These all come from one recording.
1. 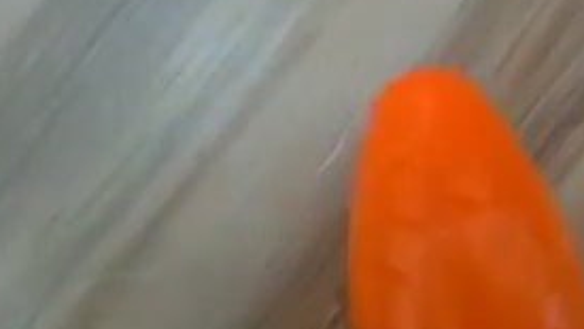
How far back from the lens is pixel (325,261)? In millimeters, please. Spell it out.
One hundred twenty-one millimetres.
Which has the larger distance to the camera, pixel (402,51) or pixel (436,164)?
Pixel (402,51).
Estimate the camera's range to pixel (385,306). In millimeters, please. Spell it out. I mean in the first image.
Ninety-one millimetres.
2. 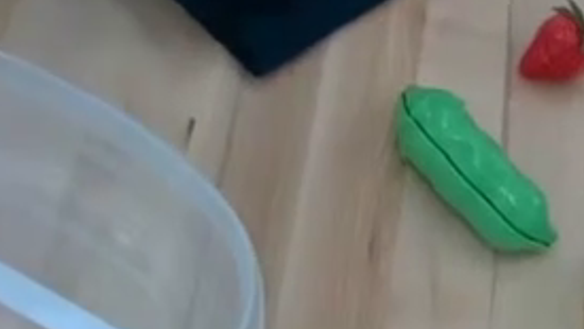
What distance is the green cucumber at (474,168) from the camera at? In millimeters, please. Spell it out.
Two hundred eighty millimetres.
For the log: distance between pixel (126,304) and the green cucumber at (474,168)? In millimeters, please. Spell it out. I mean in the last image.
One hundred forty-seven millimetres.
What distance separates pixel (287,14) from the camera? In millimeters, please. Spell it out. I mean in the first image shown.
One hundred twenty-three millimetres.
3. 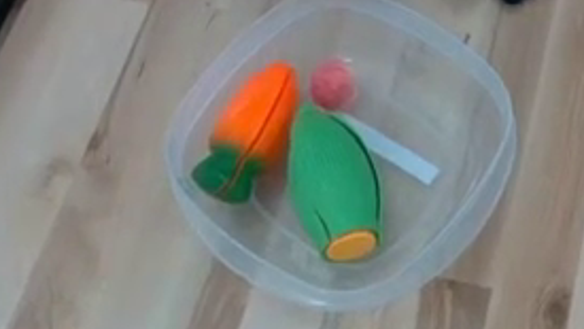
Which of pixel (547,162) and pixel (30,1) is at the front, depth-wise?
Pixel (547,162).
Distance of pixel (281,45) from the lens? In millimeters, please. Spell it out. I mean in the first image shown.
One hundred twenty-three millimetres.
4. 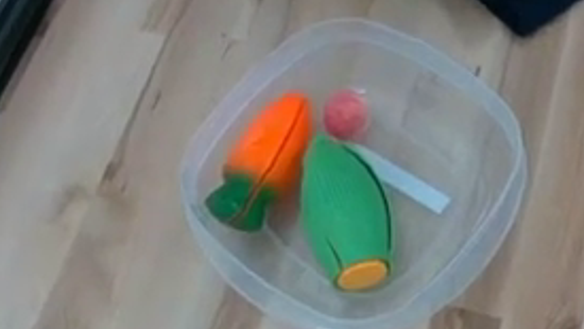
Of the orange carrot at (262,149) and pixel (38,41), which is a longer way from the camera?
Pixel (38,41).
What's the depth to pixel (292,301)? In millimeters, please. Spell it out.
Three hundred fifty-one millimetres.
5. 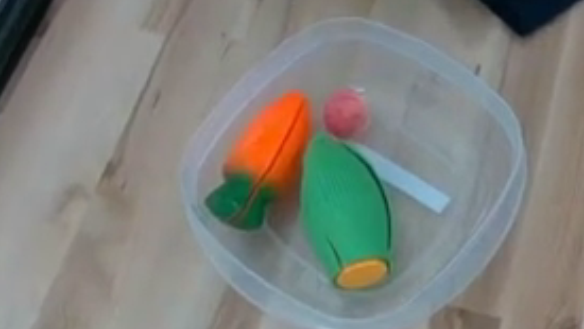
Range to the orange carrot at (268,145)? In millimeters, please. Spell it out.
Four hundred one millimetres.
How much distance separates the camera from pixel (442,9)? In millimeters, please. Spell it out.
Four hundred seventy-four millimetres.
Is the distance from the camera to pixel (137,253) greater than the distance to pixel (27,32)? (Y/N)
N.
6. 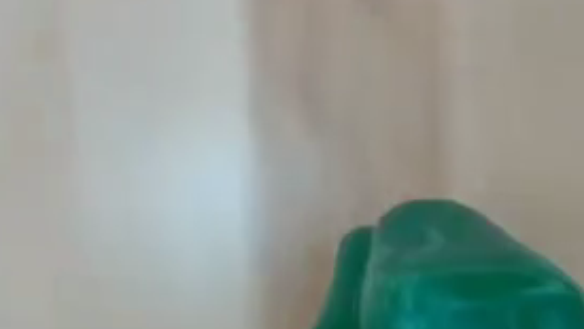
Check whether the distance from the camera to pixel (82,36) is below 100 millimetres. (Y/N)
N.
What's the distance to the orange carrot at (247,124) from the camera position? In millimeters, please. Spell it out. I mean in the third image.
Three hundred ninety-six millimetres.
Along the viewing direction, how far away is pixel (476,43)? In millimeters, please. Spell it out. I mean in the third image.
Four hundred forty millimetres.
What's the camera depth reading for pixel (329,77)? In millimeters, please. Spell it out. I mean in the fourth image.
Four hundred forty-four millimetres.
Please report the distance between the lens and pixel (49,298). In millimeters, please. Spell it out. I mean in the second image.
Two hundred fifty-eight millimetres.
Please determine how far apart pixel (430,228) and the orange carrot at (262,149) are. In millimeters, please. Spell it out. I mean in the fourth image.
One hundred six millimetres.
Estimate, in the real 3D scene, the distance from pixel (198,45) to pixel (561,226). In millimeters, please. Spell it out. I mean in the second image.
One hundred eighty-three millimetres.
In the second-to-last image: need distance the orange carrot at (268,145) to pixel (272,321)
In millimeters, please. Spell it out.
One hundred millimetres.
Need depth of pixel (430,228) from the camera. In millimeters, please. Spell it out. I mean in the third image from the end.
Three hundred ninety-six millimetres.
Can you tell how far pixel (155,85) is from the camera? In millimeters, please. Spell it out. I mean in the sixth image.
One hundred seventy-five millimetres.
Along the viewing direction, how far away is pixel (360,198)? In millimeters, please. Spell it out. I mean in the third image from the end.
Three hundred sixty-eight millimetres.
